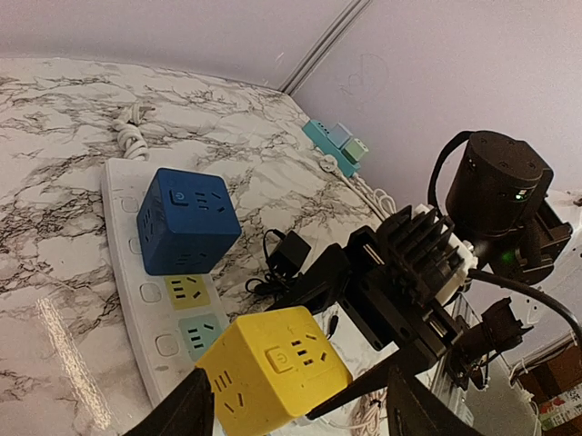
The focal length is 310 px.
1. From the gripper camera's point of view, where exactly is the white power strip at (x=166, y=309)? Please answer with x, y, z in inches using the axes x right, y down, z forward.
(-3.8, 2.5, 8.2)
